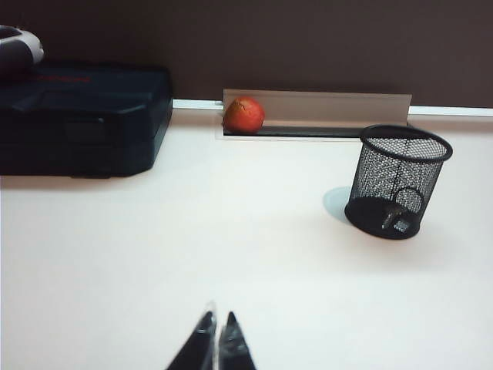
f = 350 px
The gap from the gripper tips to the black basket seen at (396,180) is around 11.8in.
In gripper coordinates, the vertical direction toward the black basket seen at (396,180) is down.
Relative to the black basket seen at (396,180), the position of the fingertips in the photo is lower.
